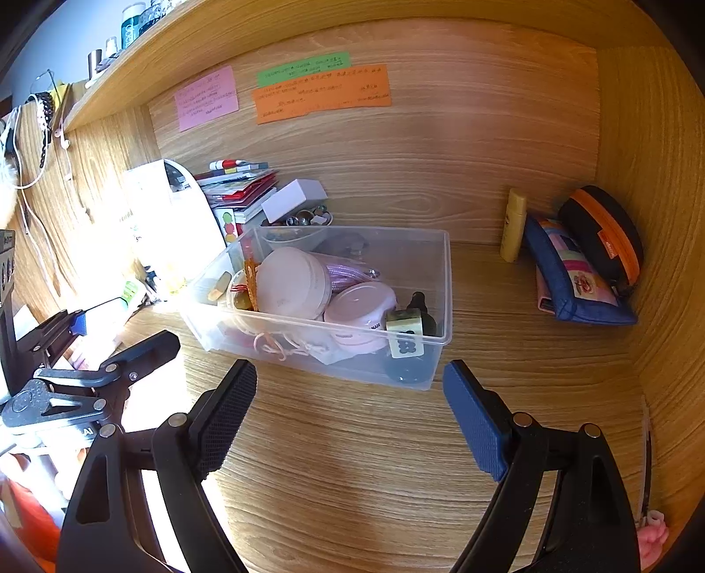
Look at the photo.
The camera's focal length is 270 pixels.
Query: Give the pixel coordinates of a blue pouch. If it isn't there, say none.
Result: <573, 273>
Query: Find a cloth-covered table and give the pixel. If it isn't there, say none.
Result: none
Query: Point to the yellow tube, then give the depth in cm. If it isn't there, say none.
Result: <513, 225>, 30.4 centimetres
